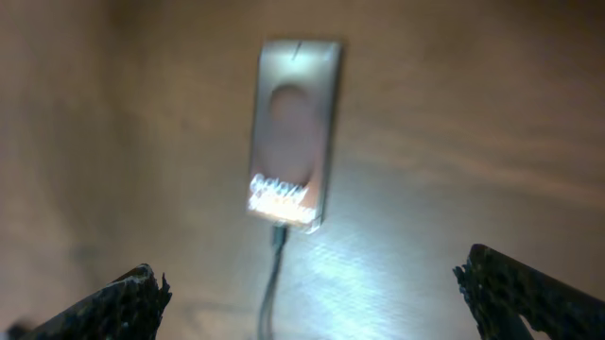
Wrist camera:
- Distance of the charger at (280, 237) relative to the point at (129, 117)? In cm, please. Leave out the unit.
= 23.8
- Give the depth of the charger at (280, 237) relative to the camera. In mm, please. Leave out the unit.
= 311
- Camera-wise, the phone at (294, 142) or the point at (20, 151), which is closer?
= phone at (294, 142)
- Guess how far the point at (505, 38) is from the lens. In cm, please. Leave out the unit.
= 22.6
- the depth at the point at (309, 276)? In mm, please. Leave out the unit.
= 306
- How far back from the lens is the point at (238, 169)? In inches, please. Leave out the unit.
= 12.7
